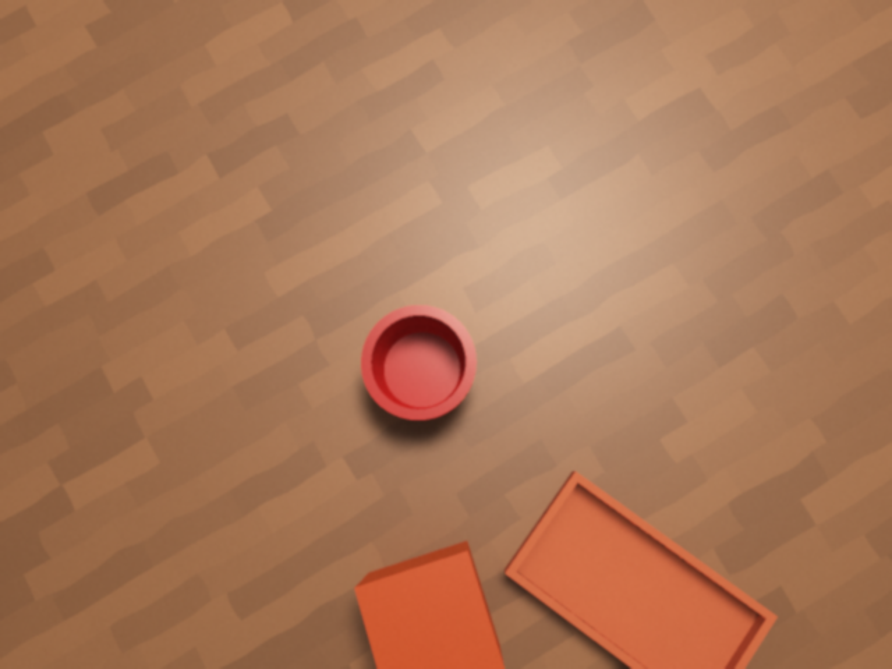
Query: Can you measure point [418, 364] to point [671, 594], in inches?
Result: 6
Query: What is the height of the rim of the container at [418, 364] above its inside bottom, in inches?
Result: 1
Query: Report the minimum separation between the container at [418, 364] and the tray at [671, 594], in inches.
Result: 2
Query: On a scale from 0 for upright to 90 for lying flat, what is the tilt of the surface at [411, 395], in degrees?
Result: 89
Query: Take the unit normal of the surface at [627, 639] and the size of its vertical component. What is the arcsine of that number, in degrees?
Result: 90
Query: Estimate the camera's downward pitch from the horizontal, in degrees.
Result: 80
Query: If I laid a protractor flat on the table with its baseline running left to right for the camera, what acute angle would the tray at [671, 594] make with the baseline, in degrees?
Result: 36
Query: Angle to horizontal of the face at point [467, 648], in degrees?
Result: 0
